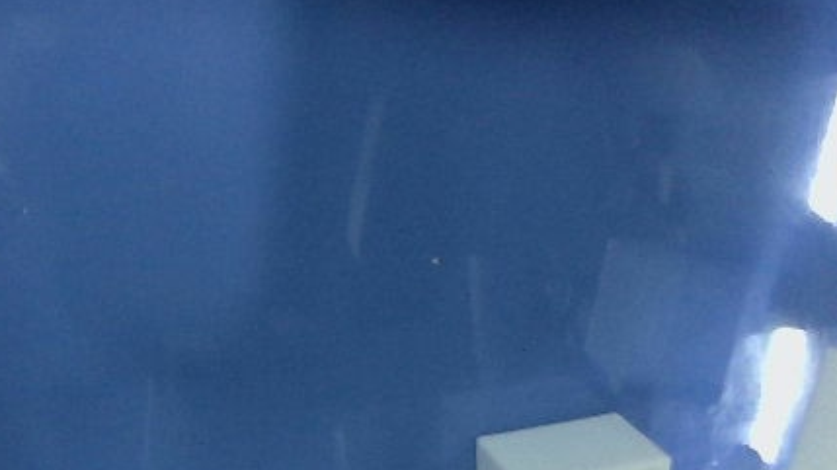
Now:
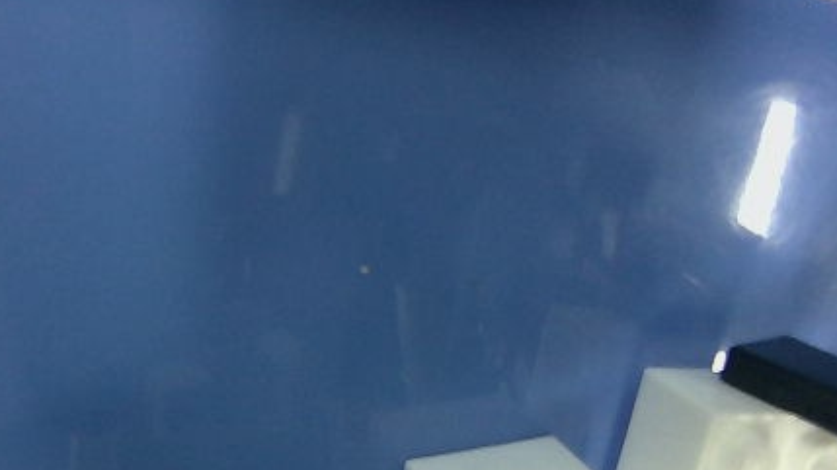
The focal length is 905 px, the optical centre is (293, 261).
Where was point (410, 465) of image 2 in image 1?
[481, 441]
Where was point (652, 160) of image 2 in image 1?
[711, 150]
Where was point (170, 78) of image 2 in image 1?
[257, 91]
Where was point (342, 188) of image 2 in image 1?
[415, 185]
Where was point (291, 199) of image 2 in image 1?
[368, 197]
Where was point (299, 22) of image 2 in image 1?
[373, 35]
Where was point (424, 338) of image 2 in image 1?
[494, 321]
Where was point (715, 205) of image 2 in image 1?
[774, 190]
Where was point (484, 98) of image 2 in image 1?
[547, 97]
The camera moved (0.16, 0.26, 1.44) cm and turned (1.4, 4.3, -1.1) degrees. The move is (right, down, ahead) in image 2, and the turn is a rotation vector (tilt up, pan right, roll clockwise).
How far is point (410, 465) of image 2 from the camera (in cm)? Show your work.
Match in image 1: (481, 441)
Lens distortion: small
With the camera's turn undone = (481, 441) rotated by (-1.4, -4.3, 1.1) degrees = (408, 465)
Parallax in x = 408 − 410 = -2 px, too small to triangulate
Depth ≈ 17.1 cm
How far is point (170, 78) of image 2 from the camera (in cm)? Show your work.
Match in image 1: (257, 91)
Lens distortion: small
With the camera's turn undone = (257, 91) rotated by (-1.4, -4.3, 1.1) degrees = (192, 112)
Parallax in y = 112 − 78 = 34 px
Pixels from centre = 112 − 261 = -149 px
Depth = (focal length × move down − pixels from centre × move ahead) ÷ parallax = (905 × 0.26 − (-149) × 1.44) ÷ 34 = (235.3 − (-214.56)) ÷ 34 = 449.86 ÷ 34 = 13.2 cm
